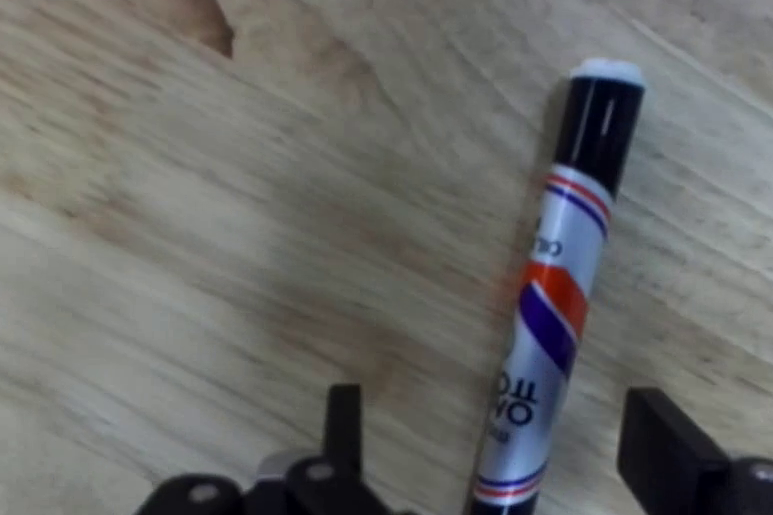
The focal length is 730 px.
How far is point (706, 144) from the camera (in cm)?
16.9
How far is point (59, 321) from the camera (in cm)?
18.1
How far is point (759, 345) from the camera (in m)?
0.178
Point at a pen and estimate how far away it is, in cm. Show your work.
Location: (606, 83)
Edges: (516, 313), (582, 329)
Size in the image = √((582 − 516)² + (329 − 313)²) = 68 px
Real size ≈ 1.5 cm
Depth = focal length × real size / size in the image = 730 × 1.5 / 68 = 16.1 cm
